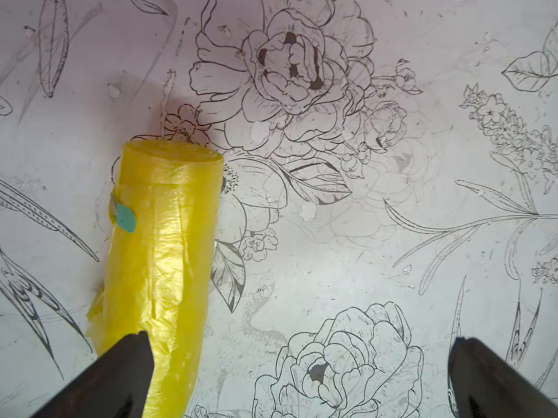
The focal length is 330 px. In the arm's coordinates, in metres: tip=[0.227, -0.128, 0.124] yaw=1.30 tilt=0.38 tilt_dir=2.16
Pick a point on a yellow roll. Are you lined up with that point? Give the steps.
Yellow roll: pixel (167, 190)
Where the gripper would land: (257, 221)
Error right in the picture ≈ -0.043 m
Error up in the picture ≈ 0.033 m
Picture right, in the arm's axes = (cos(yaw), sin(yaw)) = (cos(1.30), sin(1.30)) = (0.267, 0.964)
Picture up, in the arm's axes = (-sin(yaw), cos(yaw)) = (-0.964, 0.267)
Move = error right · picture right + error up · picture up = -0.043 · (0.267, 0.964) + 0.033 · (-0.964, 0.267) = (-0.043, -0.033) m
Goal = tip + move = (0.227, -0.128) + (-0.043, -0.033) = (0.184, -0.161) m
Length of the move = √((-0.043)² + (-0.033)²) = 0.054 m
Lined up (within 0.02 m)? 0.054 ≥ 0.02, so no
